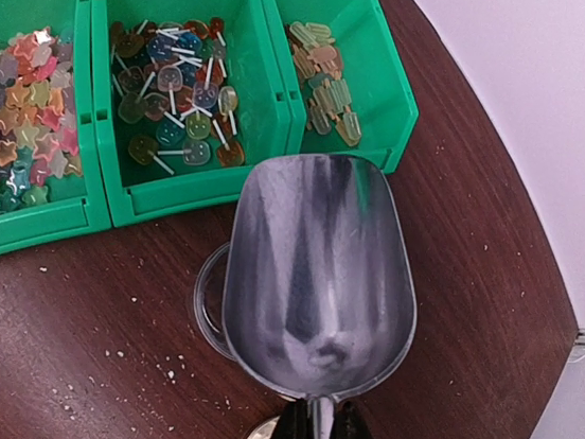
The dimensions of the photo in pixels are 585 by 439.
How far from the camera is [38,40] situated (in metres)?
0.21

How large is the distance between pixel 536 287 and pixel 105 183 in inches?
22.15

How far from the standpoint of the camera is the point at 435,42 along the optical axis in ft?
1.45

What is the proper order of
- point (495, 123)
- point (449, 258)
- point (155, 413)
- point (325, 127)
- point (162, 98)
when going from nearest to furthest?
1. point (155, 413)
2. point (162, 98)
3. point (325, 127)
4. point (449, 258)
5. point (495, 123)

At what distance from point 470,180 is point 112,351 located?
1.400ft

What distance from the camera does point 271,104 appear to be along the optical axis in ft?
0.77

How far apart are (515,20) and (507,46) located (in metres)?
0.04

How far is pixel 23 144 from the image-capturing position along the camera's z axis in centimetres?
21.5

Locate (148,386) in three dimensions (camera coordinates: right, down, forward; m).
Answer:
(-0.108, 0.122, 0.232)

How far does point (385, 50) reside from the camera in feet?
0.95

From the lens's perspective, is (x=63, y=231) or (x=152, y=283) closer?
(x=63, y=231)

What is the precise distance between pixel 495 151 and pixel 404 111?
257 mm

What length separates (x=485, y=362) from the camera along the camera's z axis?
38.1 cm

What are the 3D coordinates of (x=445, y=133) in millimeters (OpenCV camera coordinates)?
(189, -108, 410)

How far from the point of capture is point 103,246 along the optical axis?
238 millimetres

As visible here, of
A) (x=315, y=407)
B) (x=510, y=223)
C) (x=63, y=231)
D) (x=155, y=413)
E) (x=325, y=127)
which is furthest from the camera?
(x=510, y=223)

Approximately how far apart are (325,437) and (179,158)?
23.6 cm

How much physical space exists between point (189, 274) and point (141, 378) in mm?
88

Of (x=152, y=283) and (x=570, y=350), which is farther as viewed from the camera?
(x=570, y=350)

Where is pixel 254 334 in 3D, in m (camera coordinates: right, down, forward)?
(-0.010, 0.030, 0.092)

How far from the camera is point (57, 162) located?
226 millimetres

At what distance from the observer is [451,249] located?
1.247ft

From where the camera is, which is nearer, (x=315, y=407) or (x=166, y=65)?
(x=315, y=407)
